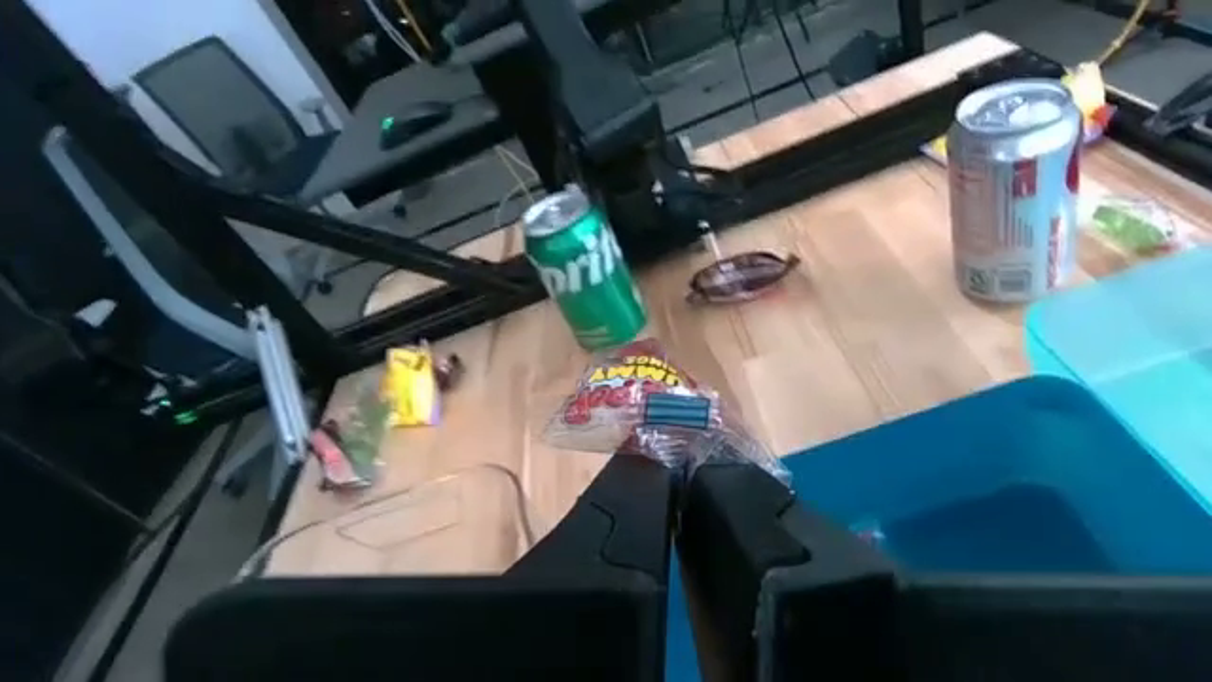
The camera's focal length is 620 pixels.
The longest side of the silver can @ (1015, 129) is approximately 128 millimeters.
Looking at the silver can @ (1015, 129) and the yellow packet @ (409, 385), the camera sits closer to the silver can.
